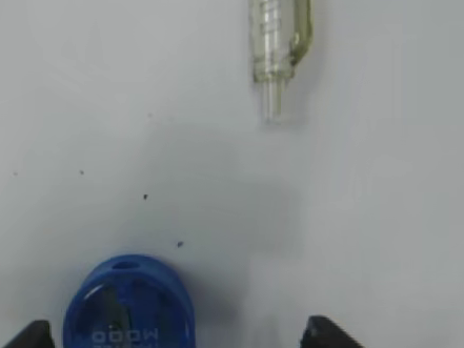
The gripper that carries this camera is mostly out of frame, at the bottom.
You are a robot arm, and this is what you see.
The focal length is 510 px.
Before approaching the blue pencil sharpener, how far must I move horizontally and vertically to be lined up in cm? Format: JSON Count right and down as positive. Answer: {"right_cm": -1.1, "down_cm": 1.1}
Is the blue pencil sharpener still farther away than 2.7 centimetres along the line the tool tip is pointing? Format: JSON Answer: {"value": false}
